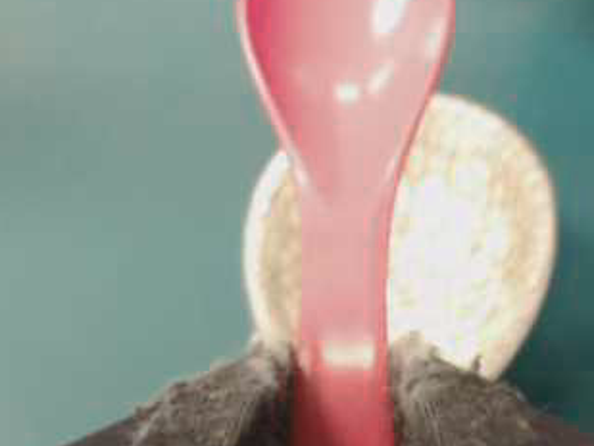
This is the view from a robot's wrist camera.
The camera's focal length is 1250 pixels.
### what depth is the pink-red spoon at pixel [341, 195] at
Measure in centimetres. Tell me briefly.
16.8 centimetres, roughly.

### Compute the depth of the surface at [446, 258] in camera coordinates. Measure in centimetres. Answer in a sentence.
It's 27.5 centimetres away.

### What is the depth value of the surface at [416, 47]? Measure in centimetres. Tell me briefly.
17.2 centimetres or so.

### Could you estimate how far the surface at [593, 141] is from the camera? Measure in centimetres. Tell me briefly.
31.3 centimetres from the camera.

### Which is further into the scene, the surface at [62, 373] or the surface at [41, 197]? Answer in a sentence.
The more distant is the surface at [41, 197].

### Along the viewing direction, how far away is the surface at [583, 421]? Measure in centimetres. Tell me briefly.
About 25.4 centimetres.

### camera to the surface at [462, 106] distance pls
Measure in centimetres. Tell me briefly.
Roughly 28.5 centimetres from the viewpoint.

